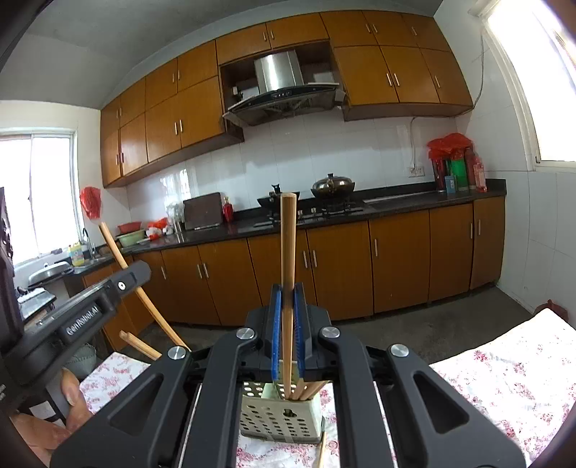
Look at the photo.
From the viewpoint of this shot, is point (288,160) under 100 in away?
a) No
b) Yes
b

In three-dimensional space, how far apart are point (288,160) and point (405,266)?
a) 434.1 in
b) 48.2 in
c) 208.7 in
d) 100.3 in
b

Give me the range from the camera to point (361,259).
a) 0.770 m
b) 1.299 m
b

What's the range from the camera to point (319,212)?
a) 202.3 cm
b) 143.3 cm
b

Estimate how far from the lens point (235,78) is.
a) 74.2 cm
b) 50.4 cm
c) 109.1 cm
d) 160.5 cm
d

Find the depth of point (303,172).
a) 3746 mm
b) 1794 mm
b

